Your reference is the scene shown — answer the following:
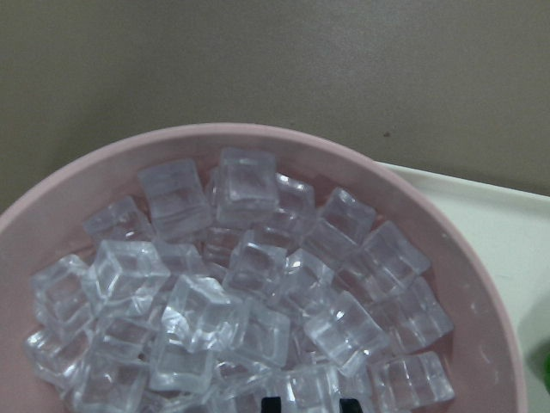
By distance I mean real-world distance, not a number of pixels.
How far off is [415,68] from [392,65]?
0.045 ft

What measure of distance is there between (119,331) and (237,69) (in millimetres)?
150

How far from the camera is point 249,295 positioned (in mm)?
171

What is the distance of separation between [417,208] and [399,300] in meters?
0.046

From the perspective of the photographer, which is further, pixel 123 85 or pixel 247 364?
pixel 123 85

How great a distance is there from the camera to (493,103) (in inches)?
9.19

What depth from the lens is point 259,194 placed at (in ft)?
0.500

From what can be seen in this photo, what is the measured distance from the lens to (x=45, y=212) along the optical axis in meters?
0.138

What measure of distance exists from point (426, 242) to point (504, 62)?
0.496 feet

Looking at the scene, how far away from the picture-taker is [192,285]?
167 millimetres

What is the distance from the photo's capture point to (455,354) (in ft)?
0.537

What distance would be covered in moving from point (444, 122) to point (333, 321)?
138 mm

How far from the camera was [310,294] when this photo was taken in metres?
0.172

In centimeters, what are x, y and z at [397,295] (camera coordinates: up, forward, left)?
(-3.7, 16.4, -5.0)

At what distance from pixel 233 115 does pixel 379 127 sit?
8.5 cm

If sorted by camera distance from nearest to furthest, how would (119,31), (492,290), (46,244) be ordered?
(492,290) < (46,244) < (119,31)

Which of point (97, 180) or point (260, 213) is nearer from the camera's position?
point (97, 180)

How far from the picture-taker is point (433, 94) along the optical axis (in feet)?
0.760

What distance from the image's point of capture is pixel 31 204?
0.129m

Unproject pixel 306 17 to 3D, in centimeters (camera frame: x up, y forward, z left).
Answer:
(10.7, 22.7, -1.7)

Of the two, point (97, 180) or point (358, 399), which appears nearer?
point (97, 180)

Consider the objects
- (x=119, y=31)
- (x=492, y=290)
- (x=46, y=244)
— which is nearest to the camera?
(x=492, y=290)

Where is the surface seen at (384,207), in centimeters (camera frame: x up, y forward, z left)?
(-0.1, 15.1, -4.1)
